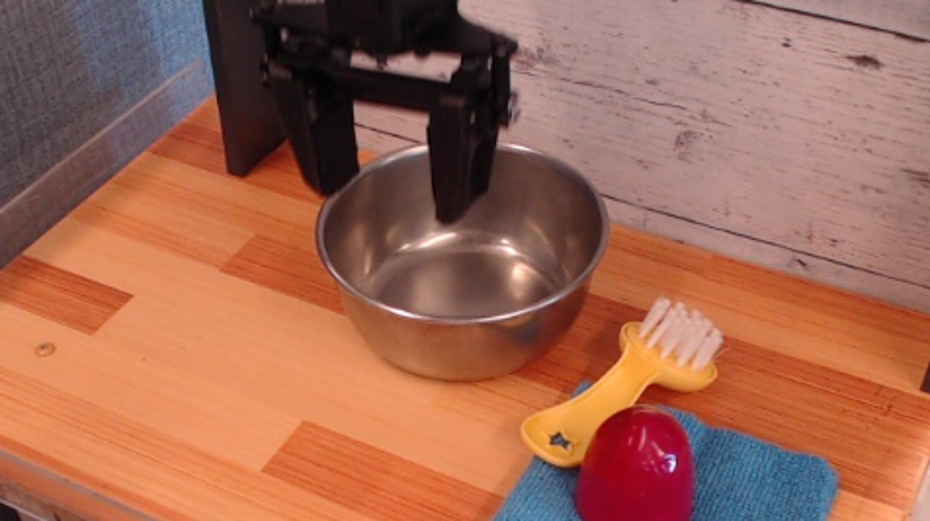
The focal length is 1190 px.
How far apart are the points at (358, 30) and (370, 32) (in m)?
0.005
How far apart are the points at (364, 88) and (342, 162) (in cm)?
4.2
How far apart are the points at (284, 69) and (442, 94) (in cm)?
6.3
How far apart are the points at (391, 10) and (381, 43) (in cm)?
1.3
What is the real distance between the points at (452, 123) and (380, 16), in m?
0.042
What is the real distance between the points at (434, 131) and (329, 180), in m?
0.061
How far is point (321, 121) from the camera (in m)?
0.438
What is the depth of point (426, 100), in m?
0.414
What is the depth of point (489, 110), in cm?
40.5
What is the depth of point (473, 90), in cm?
40.1
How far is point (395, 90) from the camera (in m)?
0.418
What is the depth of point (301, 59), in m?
0.427
